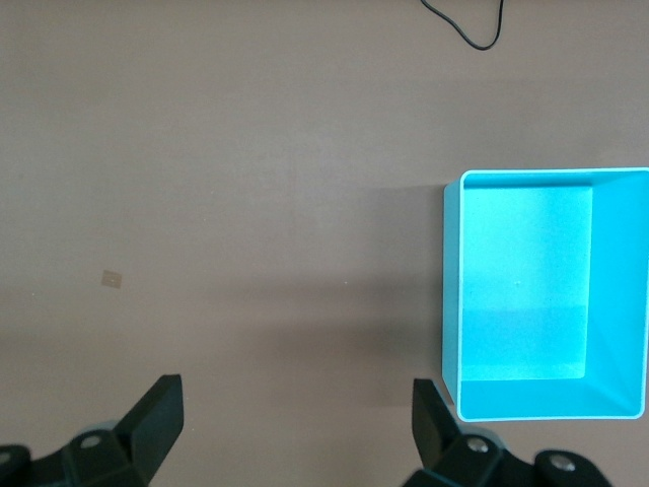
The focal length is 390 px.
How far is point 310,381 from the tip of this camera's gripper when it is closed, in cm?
45.8

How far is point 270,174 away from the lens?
576 millimetres

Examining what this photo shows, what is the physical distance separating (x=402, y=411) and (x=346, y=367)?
110mm

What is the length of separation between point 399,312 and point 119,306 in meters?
0.42

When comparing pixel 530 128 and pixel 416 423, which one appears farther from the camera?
pixel 530 128

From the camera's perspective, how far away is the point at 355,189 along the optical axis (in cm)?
57.7

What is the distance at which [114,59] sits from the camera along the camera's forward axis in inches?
22.24

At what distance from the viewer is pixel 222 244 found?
1.914 ft

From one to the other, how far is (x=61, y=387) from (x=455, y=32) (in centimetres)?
79.5

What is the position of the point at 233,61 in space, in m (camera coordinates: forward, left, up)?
(0.565, 0.135, 0.266)

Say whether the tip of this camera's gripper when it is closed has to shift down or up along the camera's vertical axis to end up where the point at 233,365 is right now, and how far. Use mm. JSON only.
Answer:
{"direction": "down", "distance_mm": 124}

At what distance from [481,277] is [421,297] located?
0.309ft

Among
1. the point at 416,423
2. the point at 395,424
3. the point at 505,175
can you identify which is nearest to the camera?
the point at 416,423

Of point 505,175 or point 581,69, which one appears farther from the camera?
point 581,69

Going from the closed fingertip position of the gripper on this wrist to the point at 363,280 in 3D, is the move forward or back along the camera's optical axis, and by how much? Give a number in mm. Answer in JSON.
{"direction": "forward", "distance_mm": 422}

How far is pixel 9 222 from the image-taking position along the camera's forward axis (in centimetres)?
58.3

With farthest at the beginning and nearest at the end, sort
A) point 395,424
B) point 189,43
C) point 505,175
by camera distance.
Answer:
point 395,424, point 189,43, point 505,175

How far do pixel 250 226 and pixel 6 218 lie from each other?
0.37 metres

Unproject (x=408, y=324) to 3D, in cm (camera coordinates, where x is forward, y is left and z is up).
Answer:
(59.0, -12.2, -11.9)

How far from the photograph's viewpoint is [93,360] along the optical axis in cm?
59.7

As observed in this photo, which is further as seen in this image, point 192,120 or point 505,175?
point 192,120

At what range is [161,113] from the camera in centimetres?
57.0

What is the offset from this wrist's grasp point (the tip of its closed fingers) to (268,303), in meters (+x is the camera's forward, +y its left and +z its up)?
(0.425, 0.077, -0.028)

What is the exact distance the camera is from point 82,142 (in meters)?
0.57

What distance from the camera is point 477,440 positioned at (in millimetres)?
105

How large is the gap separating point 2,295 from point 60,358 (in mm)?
128

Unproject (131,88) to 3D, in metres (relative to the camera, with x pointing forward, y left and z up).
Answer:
(0.568, 0.286, 0.228)
